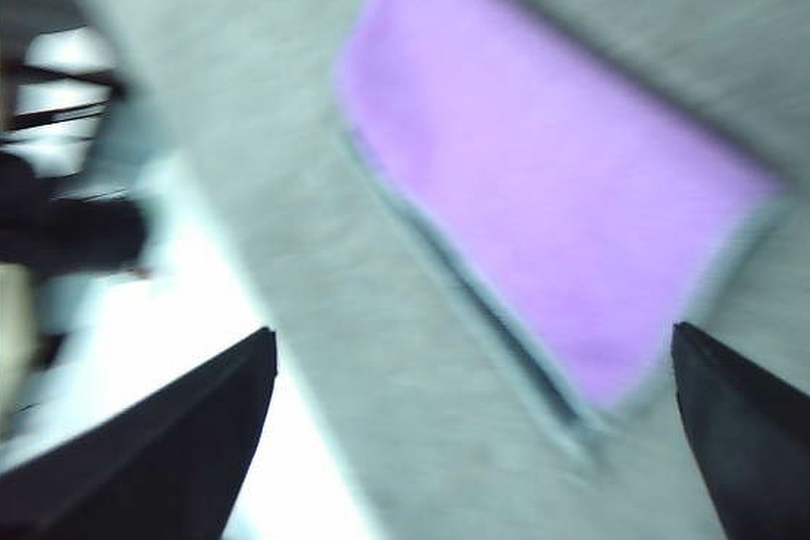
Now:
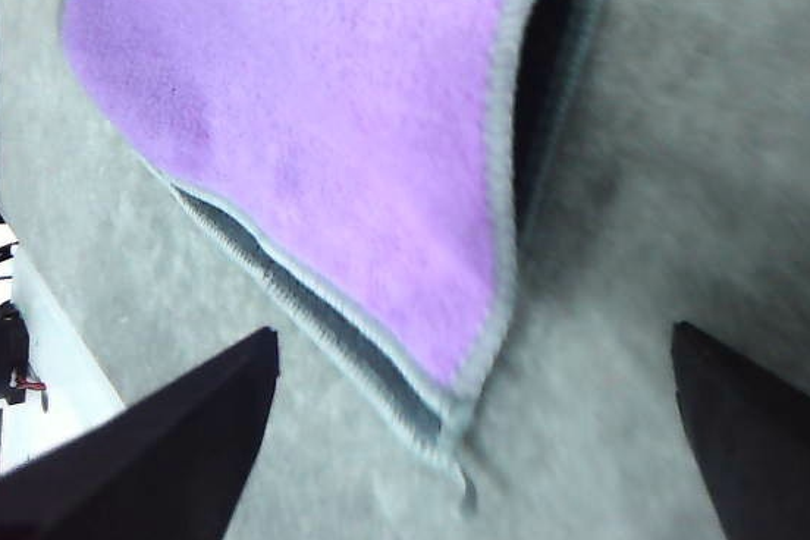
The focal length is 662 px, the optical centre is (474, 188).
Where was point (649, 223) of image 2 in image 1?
[755, 359]
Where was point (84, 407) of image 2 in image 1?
[219, 305]
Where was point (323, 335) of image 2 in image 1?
[490, 339]
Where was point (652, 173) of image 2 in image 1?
[766, 332]
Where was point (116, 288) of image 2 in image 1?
[287, 230]
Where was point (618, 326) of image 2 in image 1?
hidden
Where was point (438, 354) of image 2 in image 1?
[588, 386]
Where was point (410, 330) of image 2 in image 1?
[569, 363]
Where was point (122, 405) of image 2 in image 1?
[264, 318]
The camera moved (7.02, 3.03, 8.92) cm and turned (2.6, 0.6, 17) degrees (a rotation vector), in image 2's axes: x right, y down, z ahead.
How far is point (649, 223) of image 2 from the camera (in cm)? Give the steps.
Match in image 1: (755, 359)
Lens distortion: small
Corrected for the turn = (755, 359) rotated by (-2.6, -0.6, -17) degrees = (792, 300)
Shift in x = 792 − 649 = 143 px
Pixels from centre = 792 − 474 = 318 px
Depth = (focal length × move right − pixels from centre × move ahead) / shift = (662 × 7.02 − 318 × 8.92) / 143 = (4647.24 − 2836.56) / 143 = 1810.68 / 143 = 12.7 cm
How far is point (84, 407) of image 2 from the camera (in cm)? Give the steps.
Match in image 1: (219, 305)
Lens distortion: small
Corrected for the turn = (219, 305) rotated by (-2.6, -0.6, -17) degrees = (259, 408)
Shift in x = 259 − 84 = 175 px
Pixels from centre = 259 − 474 = -215 px
Depth = (focal length × move right − pixels from centre × move ahead) / shift = (662 × 7.02 − (-215) × 8.92) / 175 = (4647.24 − (-1917.8)) / 175 = 6565.04 / 175 = 37.5 cm
